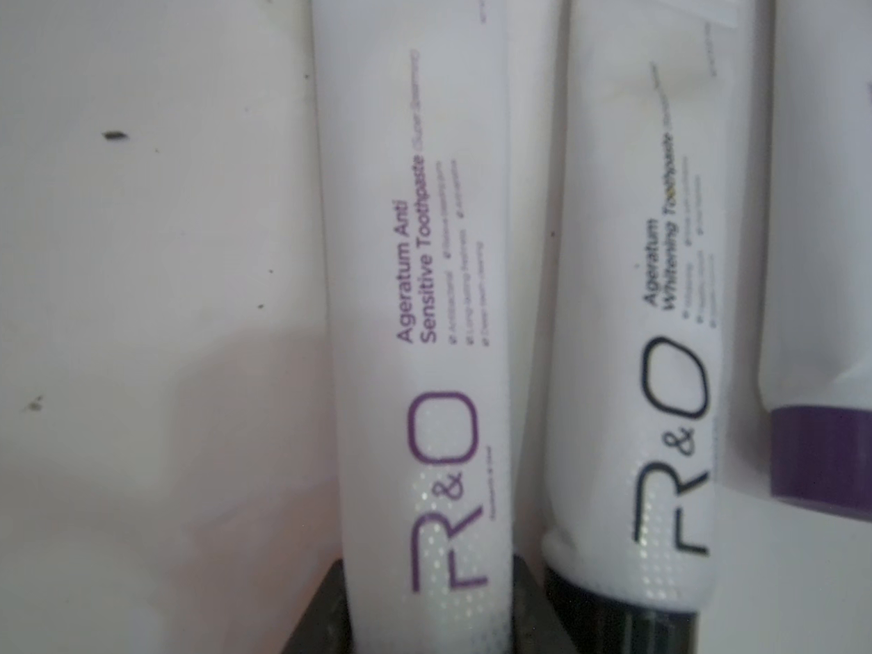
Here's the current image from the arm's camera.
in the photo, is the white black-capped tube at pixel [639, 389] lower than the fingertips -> No.
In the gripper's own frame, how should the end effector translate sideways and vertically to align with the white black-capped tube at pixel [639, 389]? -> The sideways and vertical offset from the gripper's axis to the white black-capped tube at pixel [639, 389] is 3.8 cm to the right and 3.9 cm up.
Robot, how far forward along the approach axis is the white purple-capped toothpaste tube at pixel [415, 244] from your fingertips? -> The along-axis distance from the fingertips to the white purple-capped toothpaste tube at pixel [415, 244] works out to 2.0 cm.
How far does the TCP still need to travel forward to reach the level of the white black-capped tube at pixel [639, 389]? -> In the gripper's forward direction, the gap from the tips to the white black-capped tube at pixel [639, 389] measures 1.1 cm.
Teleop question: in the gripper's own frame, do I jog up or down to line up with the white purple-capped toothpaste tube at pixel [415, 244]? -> To aim directly at the white purple-capped toothpaste tube at pixel [415, 244], the end effector must shift, in its own frame, up.
